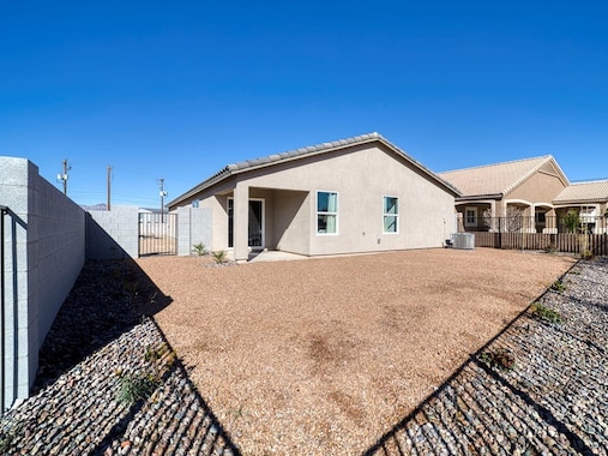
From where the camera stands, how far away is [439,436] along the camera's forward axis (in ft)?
7.82

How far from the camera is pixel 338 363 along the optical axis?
3.60m

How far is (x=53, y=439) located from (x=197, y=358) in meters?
1.42

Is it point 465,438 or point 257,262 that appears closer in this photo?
point 465,438

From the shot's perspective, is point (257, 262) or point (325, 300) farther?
point (257, 262)

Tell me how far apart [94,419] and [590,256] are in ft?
55.1

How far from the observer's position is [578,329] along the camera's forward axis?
14.9 feet

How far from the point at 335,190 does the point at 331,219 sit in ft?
3.80

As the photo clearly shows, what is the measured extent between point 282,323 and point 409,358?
203cm

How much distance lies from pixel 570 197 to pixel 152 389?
30.1 metres

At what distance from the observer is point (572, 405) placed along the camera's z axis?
2701 millimetres

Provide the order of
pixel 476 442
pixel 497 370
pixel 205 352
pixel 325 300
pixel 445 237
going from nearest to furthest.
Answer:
pixel 476 442, pixel 497 370, pixel 205 352, pixel 325 300, pixel 445 237

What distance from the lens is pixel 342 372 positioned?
3.38 meters

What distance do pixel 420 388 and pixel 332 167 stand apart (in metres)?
10.3

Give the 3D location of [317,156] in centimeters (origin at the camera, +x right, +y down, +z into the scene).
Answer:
(54, -274, 1210)

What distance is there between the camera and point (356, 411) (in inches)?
108

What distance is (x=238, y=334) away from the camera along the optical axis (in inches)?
178

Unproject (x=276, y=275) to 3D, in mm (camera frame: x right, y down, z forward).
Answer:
(-736, 1307, 8857)

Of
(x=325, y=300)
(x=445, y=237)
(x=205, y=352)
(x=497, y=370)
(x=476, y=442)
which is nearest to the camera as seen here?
(x=476, y=442)

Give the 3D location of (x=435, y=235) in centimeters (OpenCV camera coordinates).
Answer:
(699, 41, 1631)

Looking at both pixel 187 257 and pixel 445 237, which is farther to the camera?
pixel 445 237

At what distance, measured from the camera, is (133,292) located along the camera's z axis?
681 cm

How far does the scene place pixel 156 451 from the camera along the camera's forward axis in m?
2.32
